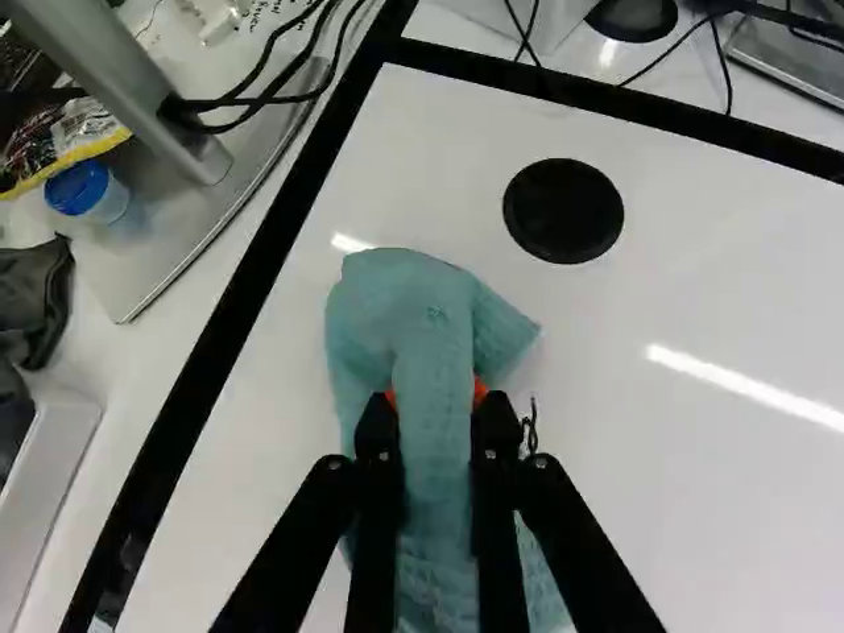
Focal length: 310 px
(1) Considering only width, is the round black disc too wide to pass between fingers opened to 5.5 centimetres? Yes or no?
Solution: Yes.
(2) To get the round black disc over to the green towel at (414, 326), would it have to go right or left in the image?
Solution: Left.
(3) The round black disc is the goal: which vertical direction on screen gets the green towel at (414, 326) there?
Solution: Up.
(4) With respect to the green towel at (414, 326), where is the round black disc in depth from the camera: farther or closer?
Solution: Farther.
